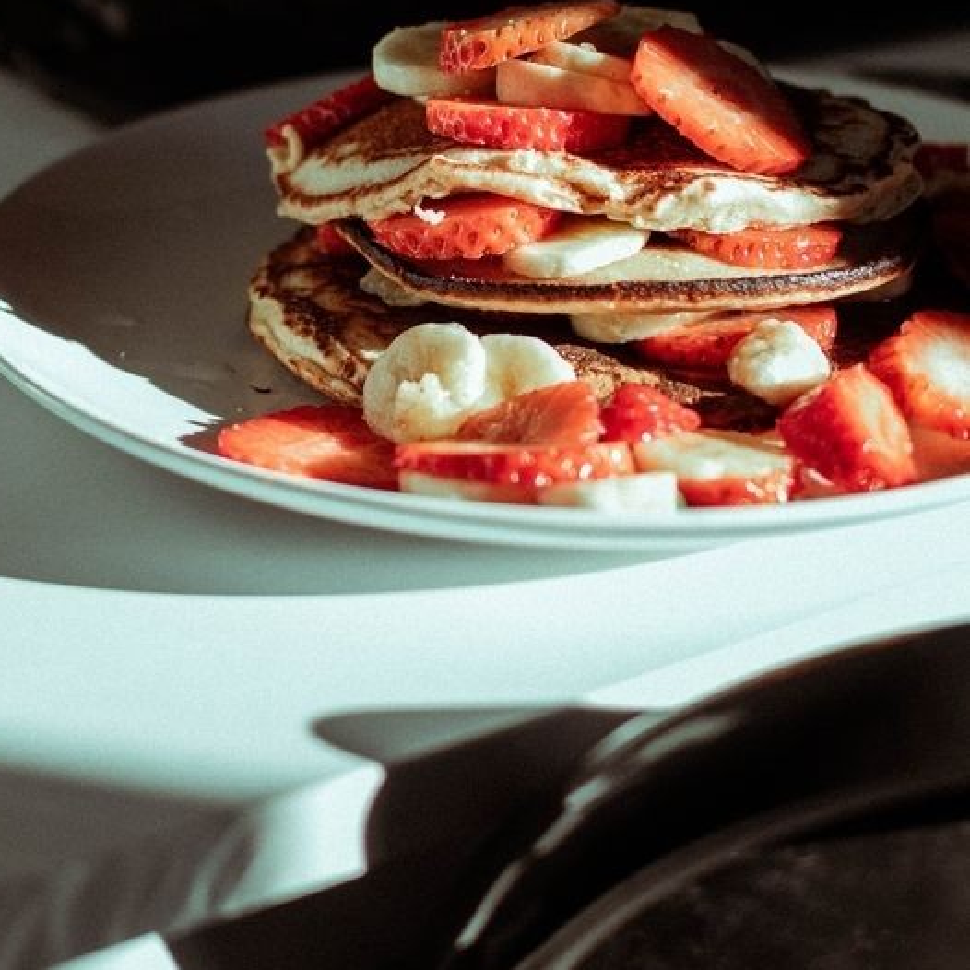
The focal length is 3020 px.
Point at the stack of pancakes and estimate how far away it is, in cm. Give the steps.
Pixel: (603, 303)
Opposite edges: (255, 275), (913, 209)
Apparent span = √((913 - 255)² + (275 - 209)²) = 661 px
Physical span ≈ 13.3 cm
Distance = focal length × physical span / apparent span = 3020 × 13.3 / 661 = 60.8 cm
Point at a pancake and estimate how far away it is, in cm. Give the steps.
Pixel: (618, 174)
Opposite edges: (275, 174), (911, 174)
Apparent span = 911 - 275 = 636 px
Physical span ≈ 12.9 cm
Distance = focal length × physical span / apparent span = 3020 × 12.9 / 636 = 61.3 cm
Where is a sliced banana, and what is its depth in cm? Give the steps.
Pixel: (712, 456)
Opposite edges: (633, 452), (790, 460)
Apparent span = √((790 - 633)² + (460 - 452)²) = 157 px
Physical span ≈ 2.8 cm
Distance = focal length × physical span / apparent span = 3020 × 2.8 / 157 = 53.9 cm
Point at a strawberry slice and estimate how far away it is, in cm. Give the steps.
Pixel: (502, 467)
Opposite edges: (397, 469), (631, 465)
Apparent span = √((631 - 397)² + (469 - 465)²) = 234 px
Physical span ≈ 4.1 cm
Distance = focal length × physical span / apparent span = 3020 × 4.1 / 234 = 52.9 cm
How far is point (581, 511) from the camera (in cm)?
51.5
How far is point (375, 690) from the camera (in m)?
0.504
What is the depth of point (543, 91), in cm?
61.4
